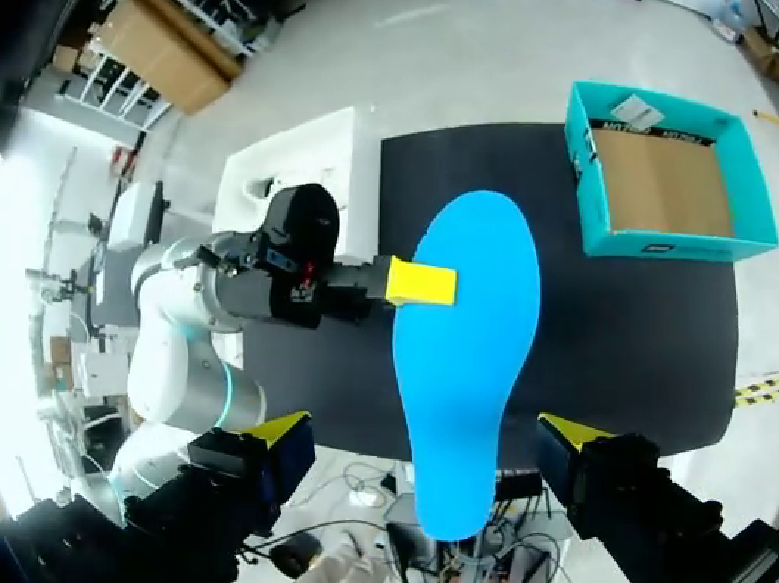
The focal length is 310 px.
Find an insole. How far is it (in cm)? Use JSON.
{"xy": [466, 359], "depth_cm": 18.3}
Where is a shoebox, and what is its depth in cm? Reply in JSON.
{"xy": [667, 175], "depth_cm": 46.2}
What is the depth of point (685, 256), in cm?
44.3
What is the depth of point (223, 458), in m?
0.063
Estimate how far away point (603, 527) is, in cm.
5.6
